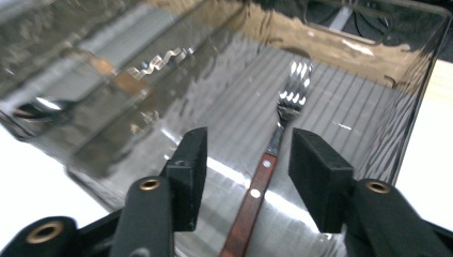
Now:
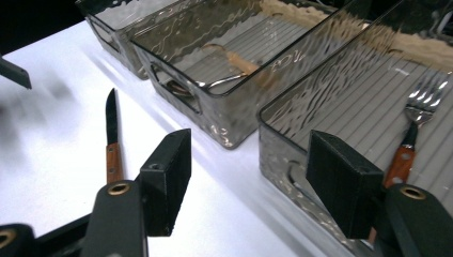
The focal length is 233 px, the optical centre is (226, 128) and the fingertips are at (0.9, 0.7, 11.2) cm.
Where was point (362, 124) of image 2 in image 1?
[237, 129]
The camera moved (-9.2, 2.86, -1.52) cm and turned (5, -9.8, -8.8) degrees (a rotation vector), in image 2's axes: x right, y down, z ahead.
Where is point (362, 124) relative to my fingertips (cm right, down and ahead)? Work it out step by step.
Match in image 1: (237, 129)
Lens distortion: small
Without the rotation = (237, 129) rotated by (-5, 9.8, 8.8) degrees = (276, 154)
Shift in x = 276 − 362 = -86 px
Pixels from centre = 276 − 226 = 50 px
Depth = (focal length × move right − pixels from centre × move ahead) ÷ shift = (233 × (-9.2) − 50 × (-1.52)) ÷ (-86) = (-2143.6 − (-76)) ÷ (-86) = -2067.6 ÷ (-86) = 24.0 cm
Right of the camera ≈ 14.2 cm
Down from the camera ≈ -0.4 cm
From the fingertips = (right, down, depth) − fingertips = (14.2, -0.4, 24.0) − (0.9, 0.7, 11.2) = (13.3, -1.1, 12.8) cm
Between the fingers? no
